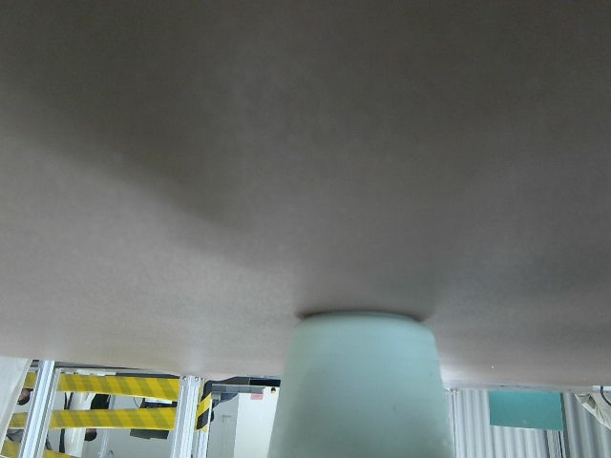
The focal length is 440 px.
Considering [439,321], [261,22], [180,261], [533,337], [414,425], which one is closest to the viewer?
[261,22]

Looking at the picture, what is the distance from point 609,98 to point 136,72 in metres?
0.048

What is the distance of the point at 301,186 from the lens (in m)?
0.068

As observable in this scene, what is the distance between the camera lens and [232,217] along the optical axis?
0.266 ft

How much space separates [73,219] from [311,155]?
0.179ft

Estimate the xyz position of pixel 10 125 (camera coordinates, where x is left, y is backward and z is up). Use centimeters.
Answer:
(3.7, -5.5, 1.3)

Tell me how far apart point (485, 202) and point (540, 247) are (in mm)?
27

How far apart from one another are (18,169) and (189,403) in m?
0.952

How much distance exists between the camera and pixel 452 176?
0.063 m

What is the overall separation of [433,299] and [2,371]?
1330 millimetres

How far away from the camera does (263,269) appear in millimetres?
114

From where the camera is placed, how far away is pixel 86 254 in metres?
0.109

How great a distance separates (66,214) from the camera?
0.276ft

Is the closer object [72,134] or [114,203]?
[72,134]

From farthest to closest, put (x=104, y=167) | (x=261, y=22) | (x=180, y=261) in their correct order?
(x=180, y=261)
(x=104, y=167)
(x=261, y=22)

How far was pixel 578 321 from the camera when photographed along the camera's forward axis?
0.162 metres

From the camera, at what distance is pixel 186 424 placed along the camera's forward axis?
2.978 feet

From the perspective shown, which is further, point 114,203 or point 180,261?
point 180,261

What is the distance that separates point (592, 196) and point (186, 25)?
0.061 m

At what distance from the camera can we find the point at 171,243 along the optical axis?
9.8cm

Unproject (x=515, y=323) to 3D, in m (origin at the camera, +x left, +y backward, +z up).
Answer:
(-0.082, -0.174, -0.036)

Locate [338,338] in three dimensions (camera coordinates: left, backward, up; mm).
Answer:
(-11, -152, -37)
